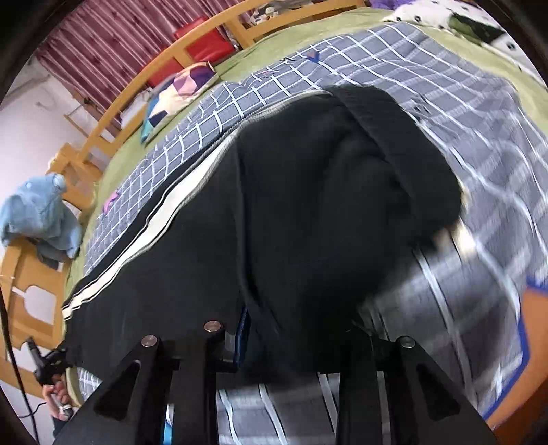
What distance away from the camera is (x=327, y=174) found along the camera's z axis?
13.2 cm

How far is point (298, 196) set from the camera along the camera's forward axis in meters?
0.14

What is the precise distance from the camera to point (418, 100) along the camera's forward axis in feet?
0.53

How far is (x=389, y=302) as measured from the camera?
10.8 cm

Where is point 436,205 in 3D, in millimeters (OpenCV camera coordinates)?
(89, -16, 93)

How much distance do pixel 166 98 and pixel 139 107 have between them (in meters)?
1.36

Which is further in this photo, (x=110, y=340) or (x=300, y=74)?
(x=300, y=74)

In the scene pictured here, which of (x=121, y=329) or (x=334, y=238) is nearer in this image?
(x=334, y=238)

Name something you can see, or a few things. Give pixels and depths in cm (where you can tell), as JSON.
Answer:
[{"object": "patterned pillow", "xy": [178, 92], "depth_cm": 54.6}, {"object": "grey checked blanket", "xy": [445, 85]}]

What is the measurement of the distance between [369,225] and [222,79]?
71.9cm

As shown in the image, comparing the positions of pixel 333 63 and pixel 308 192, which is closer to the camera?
pixel 308 192

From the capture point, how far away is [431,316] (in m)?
0.09

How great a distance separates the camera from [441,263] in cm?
10.1

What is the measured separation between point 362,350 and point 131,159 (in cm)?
92.7

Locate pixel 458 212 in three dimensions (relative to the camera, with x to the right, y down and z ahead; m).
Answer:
(0.106, -0.012, 0.090)

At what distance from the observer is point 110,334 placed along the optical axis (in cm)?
17.8

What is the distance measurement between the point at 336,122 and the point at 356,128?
1.6cm

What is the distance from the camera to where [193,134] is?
1.118 feet
